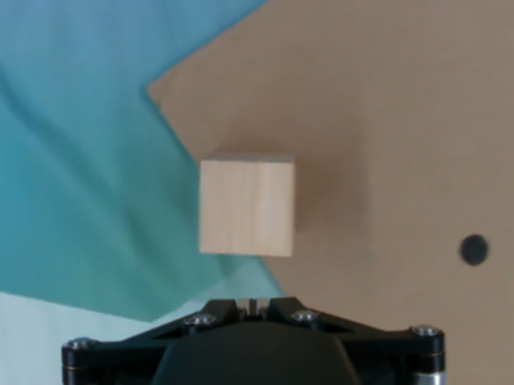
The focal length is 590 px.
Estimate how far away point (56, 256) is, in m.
0.445
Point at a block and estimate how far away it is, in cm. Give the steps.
Position in the image: (247, 181)
Edge pixels: (200, 204), (293, 204)
Apparent size = 293 − 200 = 93 px
Actual size ≈ 5.8 cm
Distance = focal length × actual size ÷ apparent size = 590 × 5.8 ÷ 93 = 36.8 cm
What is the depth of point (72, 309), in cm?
44.9
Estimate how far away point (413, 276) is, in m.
0.426
